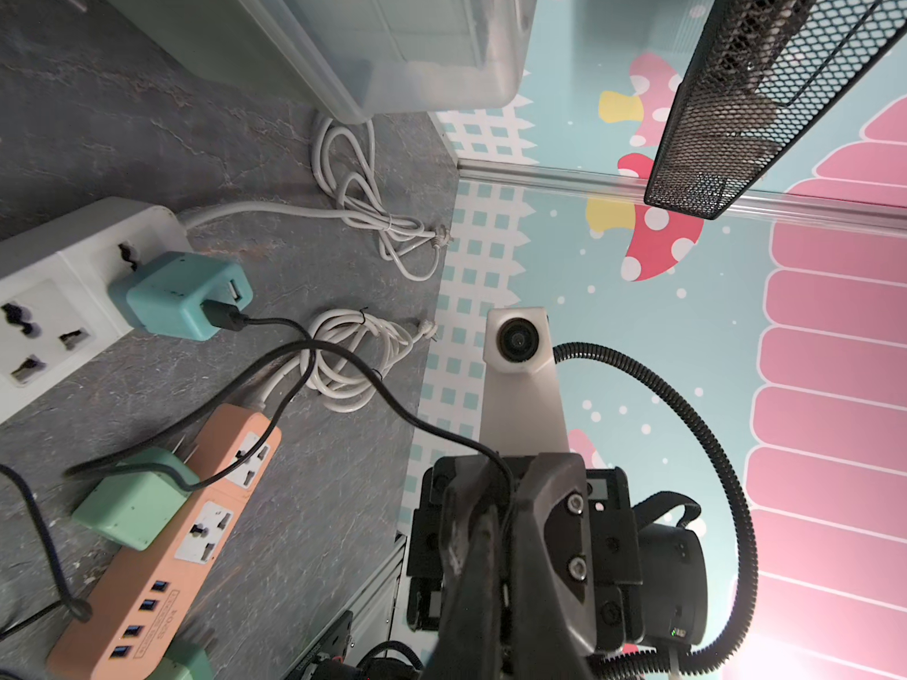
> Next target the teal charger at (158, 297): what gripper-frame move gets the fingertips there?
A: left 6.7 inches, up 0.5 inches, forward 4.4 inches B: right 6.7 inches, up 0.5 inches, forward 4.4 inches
A: left 6.7 inches, up 0.5 inches, forward 4.4 inches
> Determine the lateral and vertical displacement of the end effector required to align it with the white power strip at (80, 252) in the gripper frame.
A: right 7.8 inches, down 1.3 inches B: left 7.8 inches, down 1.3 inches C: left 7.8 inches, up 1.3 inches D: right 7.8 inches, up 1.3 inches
C: left 7.8 inches, up 1.3 inches
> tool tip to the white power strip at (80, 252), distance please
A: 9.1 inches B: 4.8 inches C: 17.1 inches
A: 9.1 inches
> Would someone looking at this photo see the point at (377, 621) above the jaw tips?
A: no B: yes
A: no
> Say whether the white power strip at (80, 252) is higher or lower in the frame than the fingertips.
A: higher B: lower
A: higher
